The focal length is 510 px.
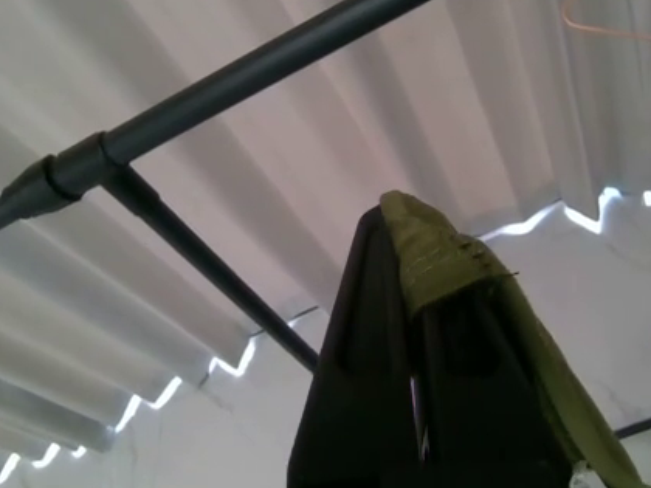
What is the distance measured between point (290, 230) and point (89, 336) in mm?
692

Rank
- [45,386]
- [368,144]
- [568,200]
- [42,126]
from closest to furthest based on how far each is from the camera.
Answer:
[42,126]
[368,144]
[568,200]
[45,386]

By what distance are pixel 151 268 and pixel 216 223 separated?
0.26 meters

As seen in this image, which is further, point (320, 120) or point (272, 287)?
point (272, 287)

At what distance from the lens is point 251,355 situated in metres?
1.70

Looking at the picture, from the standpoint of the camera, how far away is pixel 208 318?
1603 mm

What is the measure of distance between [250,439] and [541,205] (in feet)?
3.65

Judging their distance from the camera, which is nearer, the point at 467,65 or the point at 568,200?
the point at 467,65

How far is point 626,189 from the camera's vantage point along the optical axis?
1362 millimetres

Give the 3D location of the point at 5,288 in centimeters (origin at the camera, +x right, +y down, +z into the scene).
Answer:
(-82.9, 11.6, 134.7)

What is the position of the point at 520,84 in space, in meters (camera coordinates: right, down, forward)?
(0.467, -0.382, 1.160)

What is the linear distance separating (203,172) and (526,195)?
90.1 cm

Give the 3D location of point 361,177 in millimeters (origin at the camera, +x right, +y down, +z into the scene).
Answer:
(99, -175, 1305)

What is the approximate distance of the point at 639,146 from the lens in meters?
1.23

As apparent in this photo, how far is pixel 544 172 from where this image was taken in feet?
4.50

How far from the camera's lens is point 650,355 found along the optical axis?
43.83 inches

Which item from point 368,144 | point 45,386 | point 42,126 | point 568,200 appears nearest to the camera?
point 42,126

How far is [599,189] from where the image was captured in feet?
4.41

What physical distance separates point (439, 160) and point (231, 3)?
2.087 ft

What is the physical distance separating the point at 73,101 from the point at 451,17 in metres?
0.79

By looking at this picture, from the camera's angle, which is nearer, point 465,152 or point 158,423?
point 465,152

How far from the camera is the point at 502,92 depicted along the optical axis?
45.89 inches

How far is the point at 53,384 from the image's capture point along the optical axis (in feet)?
5.31
